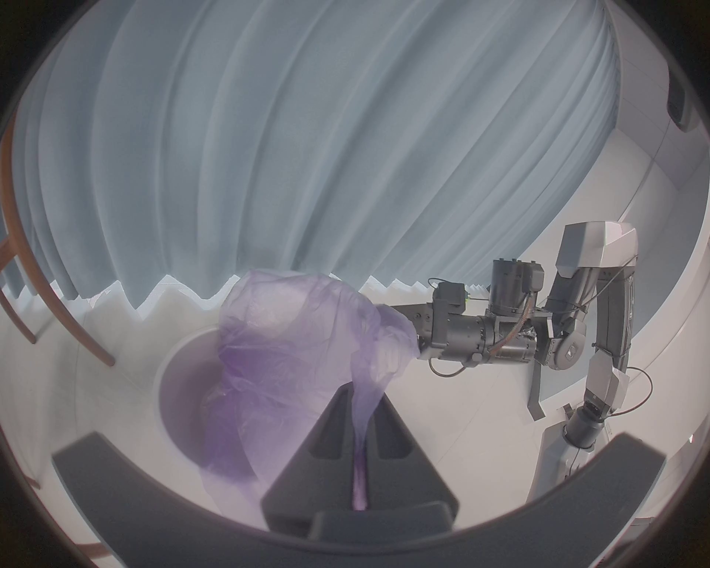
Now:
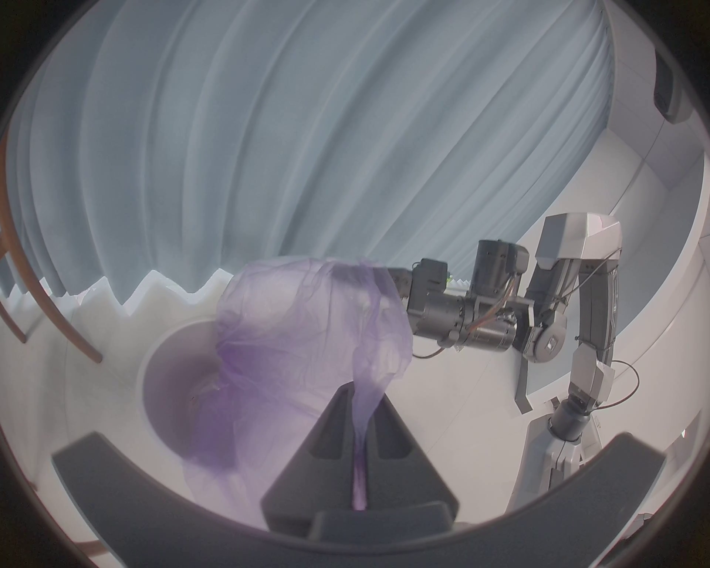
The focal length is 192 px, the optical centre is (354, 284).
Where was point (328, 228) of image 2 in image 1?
[343, 236]
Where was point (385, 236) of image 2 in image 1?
[399, 243]
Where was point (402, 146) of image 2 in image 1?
[416, 153]
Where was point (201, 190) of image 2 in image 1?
[217, 198]
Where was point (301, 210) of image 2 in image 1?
[316, 217]
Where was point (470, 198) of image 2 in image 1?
[483, 203]
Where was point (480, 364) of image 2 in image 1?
[493, 371]
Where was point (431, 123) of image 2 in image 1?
[444, 129]
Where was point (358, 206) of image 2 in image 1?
[372, 213]
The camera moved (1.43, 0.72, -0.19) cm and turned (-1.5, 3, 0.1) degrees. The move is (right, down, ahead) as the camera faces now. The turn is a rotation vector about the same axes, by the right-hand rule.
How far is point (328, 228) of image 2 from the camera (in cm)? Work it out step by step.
In image 1: (343, 236)
Lens distortion: small
Corrected for the turn = (343, 236) rotated by (1.5, -3, -0.1) degrees = (333, 230)
Parallax in x = 333 − 328 = 5 px, too small to triangulate
Estimated depth ≈ 52.0 cm
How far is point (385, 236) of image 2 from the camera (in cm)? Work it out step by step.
In image 1: (399, 243)
Lens distortion: small
Corrected for the turn = (399, 243) rotated by (1.5, -3, -0.1) degrees = (389, 238)
Parallax in x = 389 − 385 = 4 px, too small to triangulate
Estimated depth ≈ 80.7 cm
